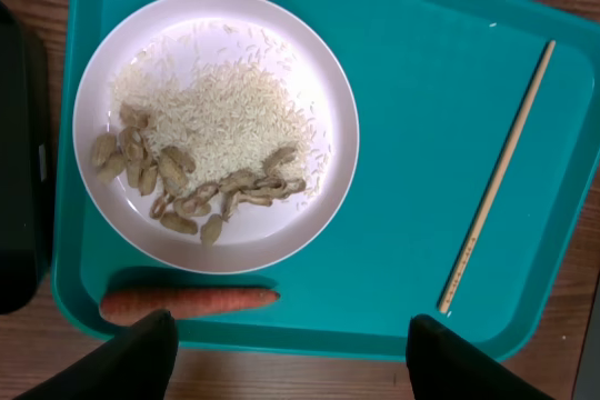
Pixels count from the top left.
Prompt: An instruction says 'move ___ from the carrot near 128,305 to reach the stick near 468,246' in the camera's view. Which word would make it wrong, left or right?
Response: left

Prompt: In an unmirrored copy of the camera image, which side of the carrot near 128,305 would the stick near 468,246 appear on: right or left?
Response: right

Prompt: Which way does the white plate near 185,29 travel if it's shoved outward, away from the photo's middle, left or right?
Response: left

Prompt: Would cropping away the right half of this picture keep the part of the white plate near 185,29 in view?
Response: yes

